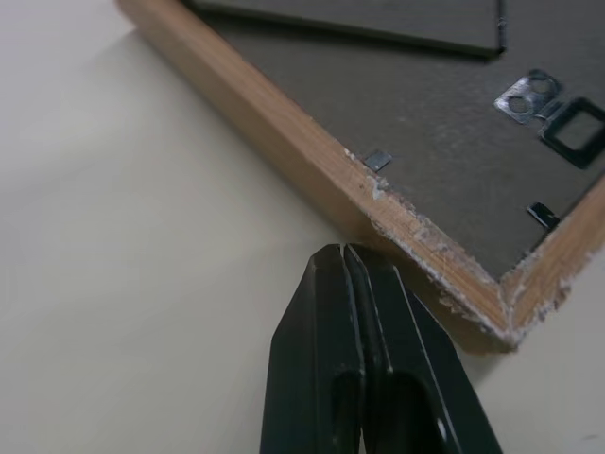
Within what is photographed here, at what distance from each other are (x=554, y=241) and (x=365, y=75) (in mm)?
69

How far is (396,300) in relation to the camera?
0.070 m

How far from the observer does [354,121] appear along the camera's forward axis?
0.108 m

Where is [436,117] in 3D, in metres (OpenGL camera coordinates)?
(0.040, 0.033, -0.110)

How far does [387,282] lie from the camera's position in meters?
0.075

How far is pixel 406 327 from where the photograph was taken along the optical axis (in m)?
0.064

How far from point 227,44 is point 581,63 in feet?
0.372

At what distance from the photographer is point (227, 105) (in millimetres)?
113

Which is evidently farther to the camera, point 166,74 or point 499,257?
point 166,74

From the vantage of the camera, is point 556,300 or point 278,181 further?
point 278,181

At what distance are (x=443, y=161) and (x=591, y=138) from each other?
0.046 metres

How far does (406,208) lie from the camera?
3.52 inches

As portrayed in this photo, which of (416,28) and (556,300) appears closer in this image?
(556,300)

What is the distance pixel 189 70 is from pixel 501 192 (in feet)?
0.335

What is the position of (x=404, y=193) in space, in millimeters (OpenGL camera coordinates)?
(27, 9, -100)

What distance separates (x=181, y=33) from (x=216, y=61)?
0.63 inches

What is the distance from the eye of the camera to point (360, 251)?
0.087 metres

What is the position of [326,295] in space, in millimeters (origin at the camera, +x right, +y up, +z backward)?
(4, -12, -69)

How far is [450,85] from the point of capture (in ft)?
0.377

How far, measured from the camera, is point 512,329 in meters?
0.079
